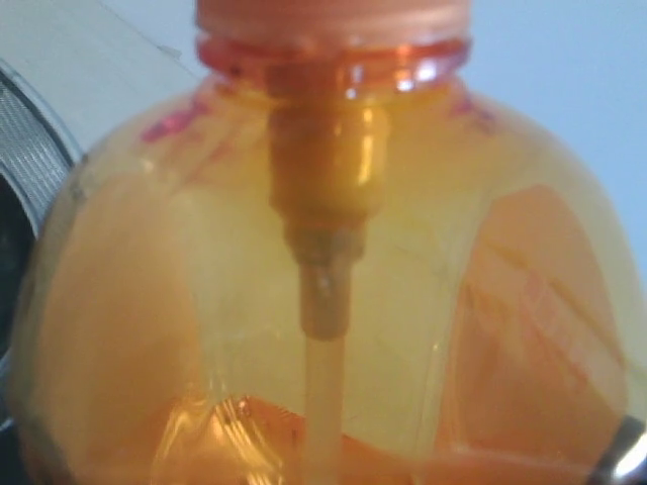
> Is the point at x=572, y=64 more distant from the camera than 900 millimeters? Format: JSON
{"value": false}
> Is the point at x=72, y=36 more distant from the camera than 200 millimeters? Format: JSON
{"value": true}
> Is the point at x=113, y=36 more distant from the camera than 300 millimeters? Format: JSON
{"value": true}
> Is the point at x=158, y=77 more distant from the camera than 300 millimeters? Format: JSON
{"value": true}
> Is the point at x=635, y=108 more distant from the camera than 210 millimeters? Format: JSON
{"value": true}
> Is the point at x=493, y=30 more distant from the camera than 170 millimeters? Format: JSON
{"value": true}
